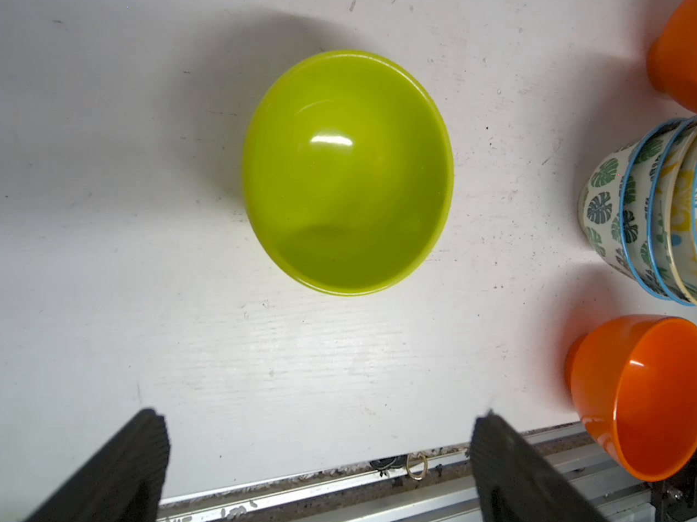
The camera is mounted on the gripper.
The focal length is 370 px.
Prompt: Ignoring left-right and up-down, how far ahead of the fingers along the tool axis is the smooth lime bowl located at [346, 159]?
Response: About 6.0 in.

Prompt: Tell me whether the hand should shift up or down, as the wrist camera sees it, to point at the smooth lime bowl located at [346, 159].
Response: Up.

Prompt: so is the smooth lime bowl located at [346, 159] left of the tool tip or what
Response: Nope.

